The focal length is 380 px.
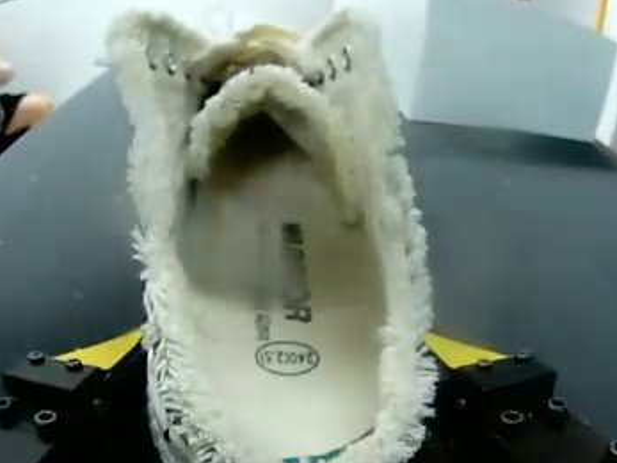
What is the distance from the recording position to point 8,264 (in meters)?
0.138

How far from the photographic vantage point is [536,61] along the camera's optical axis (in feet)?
1.028

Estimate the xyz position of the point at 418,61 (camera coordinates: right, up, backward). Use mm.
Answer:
(102, 152, -307)

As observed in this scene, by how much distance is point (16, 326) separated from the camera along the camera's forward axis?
0.113 m

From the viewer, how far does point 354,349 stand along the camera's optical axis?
10.2 cm

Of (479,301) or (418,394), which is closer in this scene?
(418,394)

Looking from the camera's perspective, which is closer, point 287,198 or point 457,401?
point 457,401

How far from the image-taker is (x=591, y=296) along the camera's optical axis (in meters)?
0.159

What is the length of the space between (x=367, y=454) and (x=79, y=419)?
0.203 feet

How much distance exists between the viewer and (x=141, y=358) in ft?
0.307

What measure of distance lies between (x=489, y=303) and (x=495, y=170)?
155 millimetres

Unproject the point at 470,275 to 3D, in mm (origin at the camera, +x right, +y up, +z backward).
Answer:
(78, -22, -169)

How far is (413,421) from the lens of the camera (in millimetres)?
75

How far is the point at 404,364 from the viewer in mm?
82

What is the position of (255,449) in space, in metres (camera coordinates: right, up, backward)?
(-0.011, -0.049, -0.074)

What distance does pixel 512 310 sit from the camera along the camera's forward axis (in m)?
0.151

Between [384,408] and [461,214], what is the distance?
6.35 inches

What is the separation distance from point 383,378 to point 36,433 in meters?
0.077

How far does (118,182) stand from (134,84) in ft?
0.421

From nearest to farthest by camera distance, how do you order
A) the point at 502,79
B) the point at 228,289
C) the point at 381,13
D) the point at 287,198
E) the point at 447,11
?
the point at 228,289 → the point at 287,198 → the point at 447,11 → the point at 502,79 → the point at 381,13

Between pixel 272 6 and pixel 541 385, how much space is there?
1.504 m

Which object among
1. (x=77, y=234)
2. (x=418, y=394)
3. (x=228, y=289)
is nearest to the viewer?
(x=418, y=394)

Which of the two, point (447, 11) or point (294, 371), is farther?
point (447, 11)
